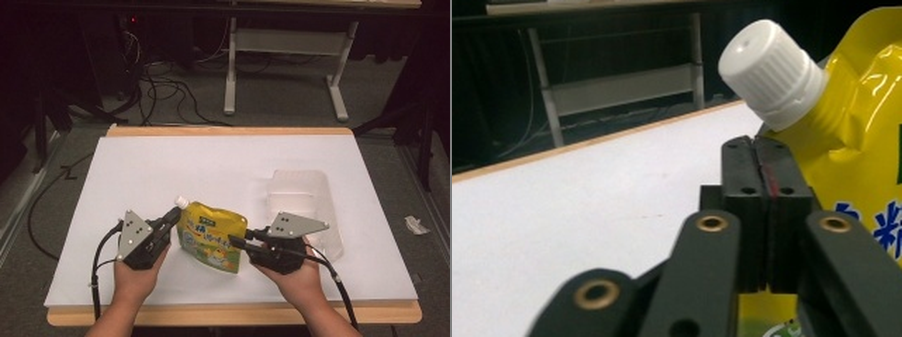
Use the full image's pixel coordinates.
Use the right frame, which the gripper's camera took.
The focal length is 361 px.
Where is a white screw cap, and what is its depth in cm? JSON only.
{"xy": [768, 73], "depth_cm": 10.4}
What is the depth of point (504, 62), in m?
1.608
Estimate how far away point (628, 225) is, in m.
0.324
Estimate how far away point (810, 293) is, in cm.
7.4
